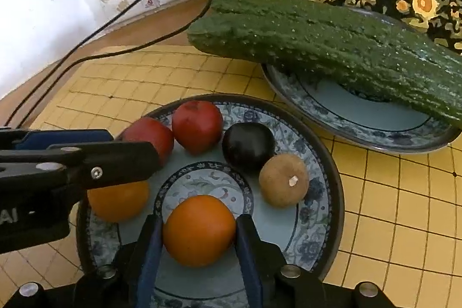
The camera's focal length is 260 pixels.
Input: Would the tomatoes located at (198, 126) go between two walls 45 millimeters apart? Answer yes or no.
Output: yes
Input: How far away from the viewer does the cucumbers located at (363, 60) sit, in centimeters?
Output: 11.8 centimeters
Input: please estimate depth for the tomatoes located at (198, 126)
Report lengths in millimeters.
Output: 145 millimeters
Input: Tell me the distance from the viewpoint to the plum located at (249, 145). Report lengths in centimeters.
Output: 13.3 centimeters
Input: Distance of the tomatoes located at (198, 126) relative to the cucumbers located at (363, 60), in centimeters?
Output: 10.1 centimeters
